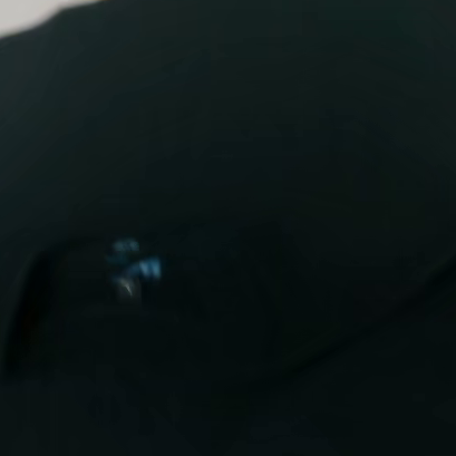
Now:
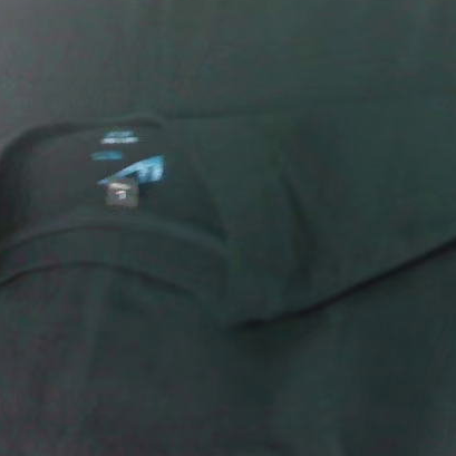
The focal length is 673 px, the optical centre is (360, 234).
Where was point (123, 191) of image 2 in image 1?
[129, 287]
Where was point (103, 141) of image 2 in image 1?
[114, 249]
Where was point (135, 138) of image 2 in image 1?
[138, 244]
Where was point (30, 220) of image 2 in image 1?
[54, 316]
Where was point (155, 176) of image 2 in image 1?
[155, 275]
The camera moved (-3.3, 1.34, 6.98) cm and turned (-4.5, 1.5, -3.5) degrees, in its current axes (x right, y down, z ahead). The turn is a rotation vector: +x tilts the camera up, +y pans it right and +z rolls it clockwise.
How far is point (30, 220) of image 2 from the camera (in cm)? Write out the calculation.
In image 1: (54, 316)
Lens distortion: small
With the camera's turn undone = (54, 316) rotated by (4.5, -1.5, 3.5) degrees = (31, 244)
Disparity in y = 244 - 220 = 24 px
Pixels from centre = 244 - 234 = 10 px
Depth = (focal length * move down - pixels from centre * move ahead) / disparity = (673 * 1.34 - 10 * 6.98) / 24 = (901.82 - 69.8) / 24 = 832.02 / 24 = 34.7 cm
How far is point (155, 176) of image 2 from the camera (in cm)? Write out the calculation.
In image 1: (155, 275)
Lens distortion: small
With the camera's turn undone = (155, 275) rotated by (4.5, -1.5, 3.5) degrees = (135, 209)
Disparity in y = 209 - 176 = 33 px
Pixels from centre = 209 - 234 = -25 px
Depth = (focal length * move down - pixels from centre * move ahead) / disparity = (673 * 1.34 - (-25) * 6.98) / 33 = (901.82 - (-174.5)) / 33 = 1076.32 / 33 = 32.6 cm
